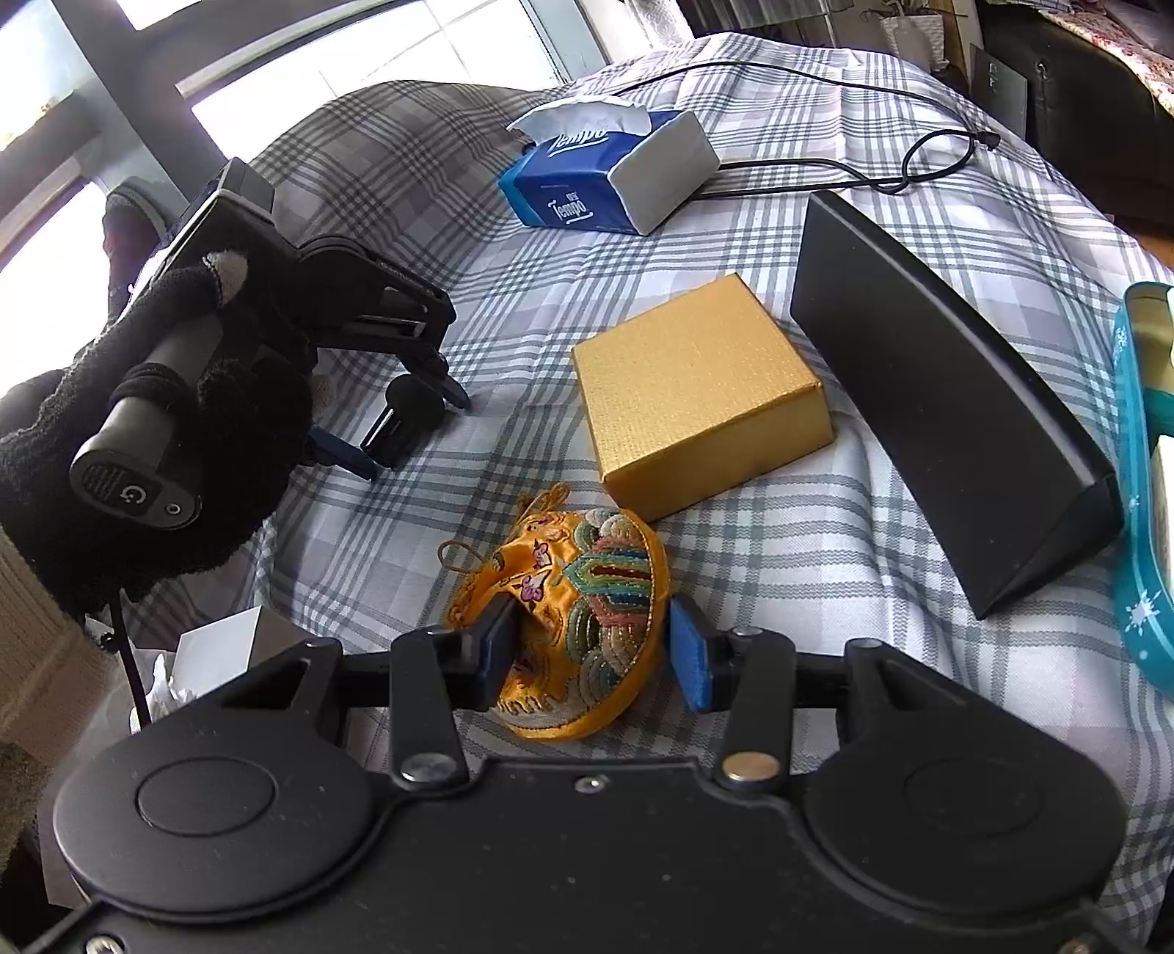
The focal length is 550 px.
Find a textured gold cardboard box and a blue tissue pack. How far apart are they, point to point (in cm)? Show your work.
Textured gold cardboard box: pixel (696, 395), depth ≈ 19.5 cm
Blue tissue pack: pixel (602, 176), depth ≈ 32.4 cm
Offset in the image plane ≈ 17.2 cm
Depth offset = 32.4 − 19.5 = 12.9 cm
Straight-line distance = √(offset in the image plane² + depth offset²) = √(17.2² + 12.9²) = 21.5 cm
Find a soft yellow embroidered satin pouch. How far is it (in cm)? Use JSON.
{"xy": [579, 610], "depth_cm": 12.9}
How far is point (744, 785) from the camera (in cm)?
5.4
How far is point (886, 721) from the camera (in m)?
0.060
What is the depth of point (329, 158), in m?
0.387
